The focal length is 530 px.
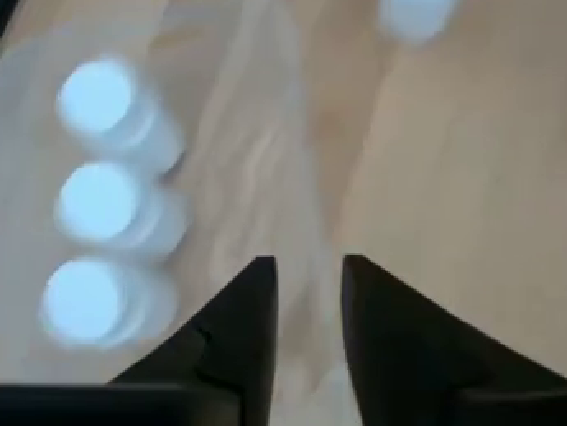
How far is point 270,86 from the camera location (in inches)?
12.25

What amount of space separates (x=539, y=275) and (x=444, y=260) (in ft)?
0.155

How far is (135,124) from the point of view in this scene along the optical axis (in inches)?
9.70

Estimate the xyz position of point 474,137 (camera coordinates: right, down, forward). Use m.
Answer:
(0.104, -0.041, 0.293)

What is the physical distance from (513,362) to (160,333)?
0.235m

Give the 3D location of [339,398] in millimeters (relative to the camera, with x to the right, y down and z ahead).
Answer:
(28, 95, 277)

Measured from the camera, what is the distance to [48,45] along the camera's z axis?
0.333m

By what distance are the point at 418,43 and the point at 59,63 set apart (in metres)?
0.221

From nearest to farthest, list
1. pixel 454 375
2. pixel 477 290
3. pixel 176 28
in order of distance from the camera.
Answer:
pixel 454 375 < pixel 477 290 < pixel 176 28

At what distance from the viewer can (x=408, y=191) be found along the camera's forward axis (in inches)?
11.49

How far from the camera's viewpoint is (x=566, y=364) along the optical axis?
26.8cm

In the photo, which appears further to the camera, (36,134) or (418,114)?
(36,134)

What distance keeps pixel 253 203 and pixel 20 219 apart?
0.462ft

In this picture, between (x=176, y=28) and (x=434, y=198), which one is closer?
(x=434, y=198)

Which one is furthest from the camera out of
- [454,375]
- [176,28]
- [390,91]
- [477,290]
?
[176,28]

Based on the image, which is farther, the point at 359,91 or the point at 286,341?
the point at 359,91

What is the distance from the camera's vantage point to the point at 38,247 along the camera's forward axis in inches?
12.09

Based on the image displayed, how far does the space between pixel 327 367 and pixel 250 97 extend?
0.514ft

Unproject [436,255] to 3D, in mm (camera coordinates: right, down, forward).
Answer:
(80, 22, 284)

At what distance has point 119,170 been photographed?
0.777 feet

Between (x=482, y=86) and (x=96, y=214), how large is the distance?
0.709 feet

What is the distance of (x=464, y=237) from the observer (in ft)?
0.933

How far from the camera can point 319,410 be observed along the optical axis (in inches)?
10.89
